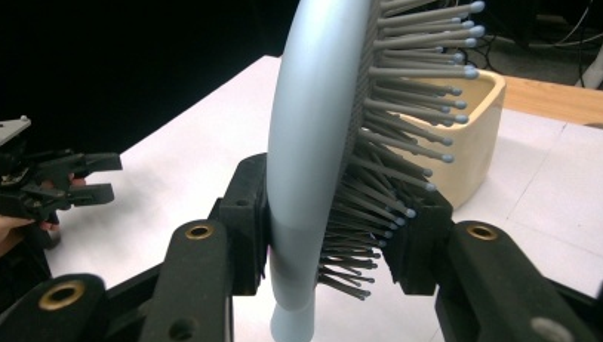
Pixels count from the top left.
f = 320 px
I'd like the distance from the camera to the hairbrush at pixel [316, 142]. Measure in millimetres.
The depth is 66 millimetres.

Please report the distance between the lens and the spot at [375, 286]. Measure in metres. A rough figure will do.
It's 0.28 metres away.

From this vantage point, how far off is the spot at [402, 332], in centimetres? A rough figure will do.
Looks like 25 centimetres.

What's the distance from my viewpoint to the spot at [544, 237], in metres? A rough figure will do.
About 0.27 metres from the camera.

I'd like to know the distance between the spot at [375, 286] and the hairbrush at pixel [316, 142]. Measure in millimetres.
The distance is about 241 millimetres.

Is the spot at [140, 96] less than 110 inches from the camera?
Yep

